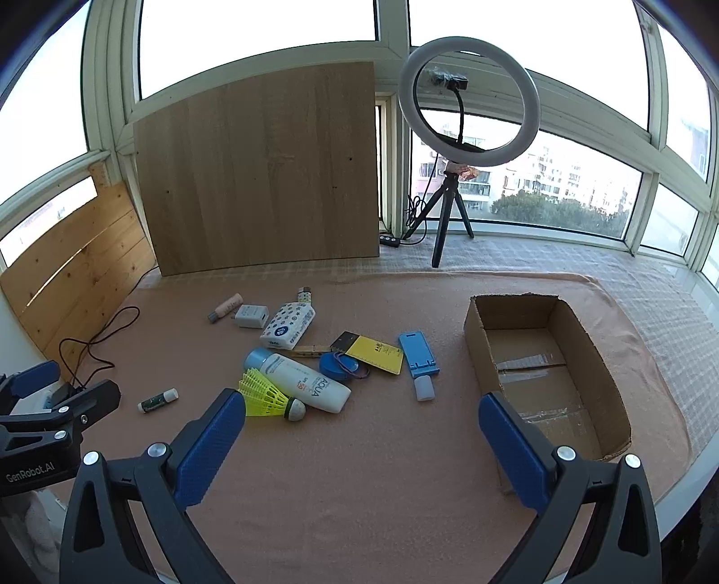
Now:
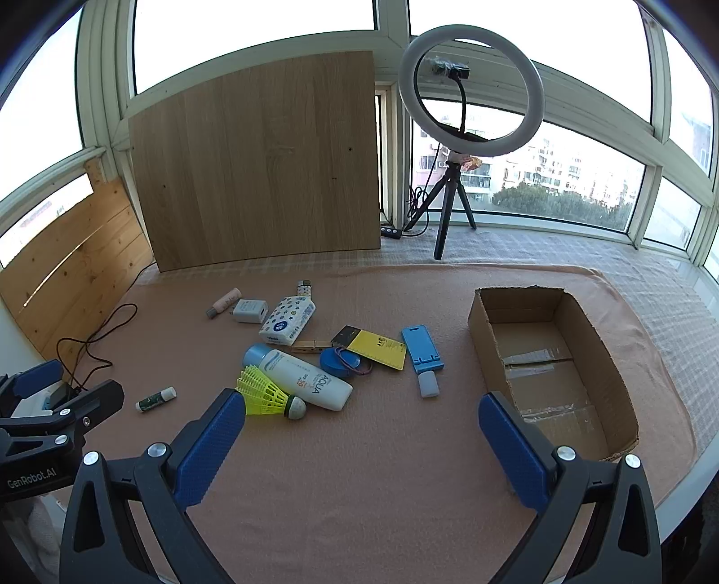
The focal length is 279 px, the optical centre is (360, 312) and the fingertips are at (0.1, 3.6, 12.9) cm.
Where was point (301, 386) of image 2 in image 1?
[300, 389]
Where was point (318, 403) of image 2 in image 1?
[317, 405]
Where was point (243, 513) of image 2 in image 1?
[242, 511]
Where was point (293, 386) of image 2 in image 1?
[293, 388]
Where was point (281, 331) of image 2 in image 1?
[281, 336]
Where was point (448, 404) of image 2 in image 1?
[443, 407]
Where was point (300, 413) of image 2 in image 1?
[300, 415]
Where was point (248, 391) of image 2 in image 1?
[249, 392]
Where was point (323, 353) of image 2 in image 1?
[322, 357]
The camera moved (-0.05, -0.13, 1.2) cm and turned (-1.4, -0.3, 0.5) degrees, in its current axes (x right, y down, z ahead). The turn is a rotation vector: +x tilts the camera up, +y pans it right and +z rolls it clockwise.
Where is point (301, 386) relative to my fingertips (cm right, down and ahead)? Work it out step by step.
Same point in image 1: (300, 389)
Lens distortion: small
With the camera's turn undone = (300, 389) rotated by (1.4, 0.3, -0.5) degrees = (303, 382)
Shift in y = 382 - 386 = -4 px, too small to triangulate
Depth ≈ 30.4 cm
Right of the camera ≈ -6.8 cm
Down from the camera ≈ 8.5 cm
Offset = (right, down, depth) - fingertips = (-6.8, 8.5, 30.4) - (0.1, 3.6, 12.9) = (-6.9, 4.9, 17.5) cm
Would the fingertips close on that exact spot? no
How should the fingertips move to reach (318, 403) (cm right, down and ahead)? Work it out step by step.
Same point in image 1: (317, 405)
Lens distortion: small
With the camera's turn undone = (317, 405) rotated by (1.4, 0.3, -0.5) degrees = (320, 398)
Shift in y = 398 - 403 = -5 px, too small to triangulate
Depth ≈ 29.7 cm
Right of the camera ≈ -4.7 cm
Down from the camera ≈ 10.2 cm
Offset = (right, down, depth) - fingertips = (-4.7, 10.2, 29.7) - (0.1, 3.6, 12.9) = (-4.8, 6.6, 16.8) cm
Would the fingertips close on that exact spot? no
